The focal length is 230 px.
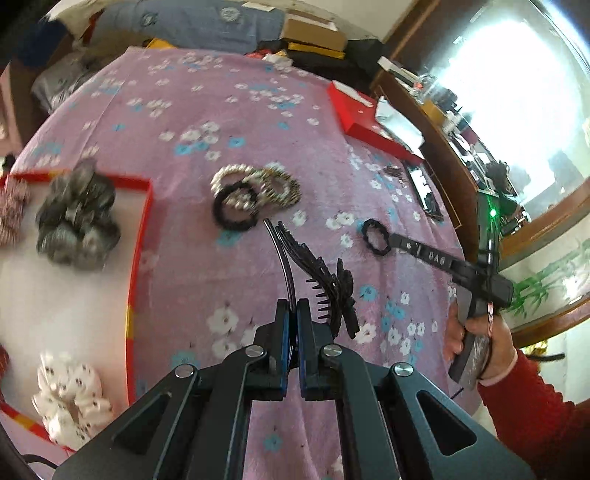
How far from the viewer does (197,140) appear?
0.876ft

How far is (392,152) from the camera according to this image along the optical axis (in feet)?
1.530

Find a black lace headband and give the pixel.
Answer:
(325,273)

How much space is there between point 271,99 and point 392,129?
29.3 cm

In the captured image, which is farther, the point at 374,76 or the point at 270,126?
the point at 374,76

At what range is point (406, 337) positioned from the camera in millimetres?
263

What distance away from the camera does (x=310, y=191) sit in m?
0.304

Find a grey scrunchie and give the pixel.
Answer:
[77,218]

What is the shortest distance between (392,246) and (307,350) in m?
0.253

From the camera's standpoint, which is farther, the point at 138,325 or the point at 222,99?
the point at 222,99

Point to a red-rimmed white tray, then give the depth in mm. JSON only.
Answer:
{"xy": [142, 229], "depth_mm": 173}

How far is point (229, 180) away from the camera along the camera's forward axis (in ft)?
0.850

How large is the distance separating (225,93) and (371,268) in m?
0.393

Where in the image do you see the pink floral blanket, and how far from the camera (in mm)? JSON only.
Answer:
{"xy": [221, 111], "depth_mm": 314}

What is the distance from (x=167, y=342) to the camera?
0.160 meters

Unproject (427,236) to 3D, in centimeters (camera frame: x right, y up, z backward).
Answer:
(25.8, 2.1, -38.4)

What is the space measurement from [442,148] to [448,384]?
2.286ft

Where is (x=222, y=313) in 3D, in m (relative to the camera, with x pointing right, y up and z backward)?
(-0.064, -0.060, -0.192)

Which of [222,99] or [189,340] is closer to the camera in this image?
[189,340]

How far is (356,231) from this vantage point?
1.004ft

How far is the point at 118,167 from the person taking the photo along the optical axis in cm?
20.3

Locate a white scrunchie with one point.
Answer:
(70,399)
